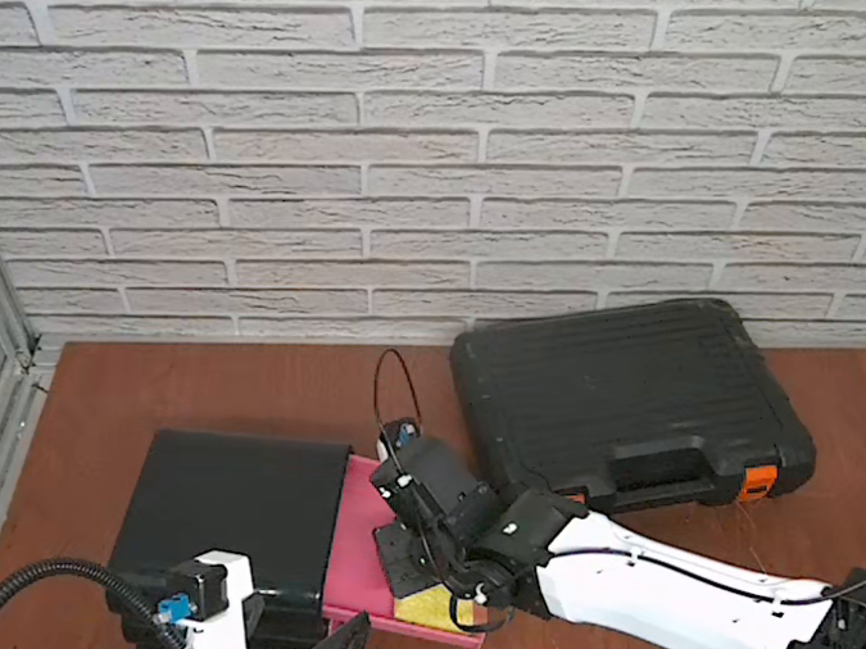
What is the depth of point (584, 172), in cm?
108.6
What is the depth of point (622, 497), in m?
1.022
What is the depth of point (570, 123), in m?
1.034
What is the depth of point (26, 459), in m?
1.115
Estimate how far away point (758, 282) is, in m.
1.207
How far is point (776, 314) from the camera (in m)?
1.239
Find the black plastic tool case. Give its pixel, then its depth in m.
(652, 403), 1.076 m
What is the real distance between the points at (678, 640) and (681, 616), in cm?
1.9
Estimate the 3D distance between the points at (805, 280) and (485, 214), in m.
0.433
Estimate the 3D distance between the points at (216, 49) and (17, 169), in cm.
29.2
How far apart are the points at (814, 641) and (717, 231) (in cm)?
74.9
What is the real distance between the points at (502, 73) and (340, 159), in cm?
20.7
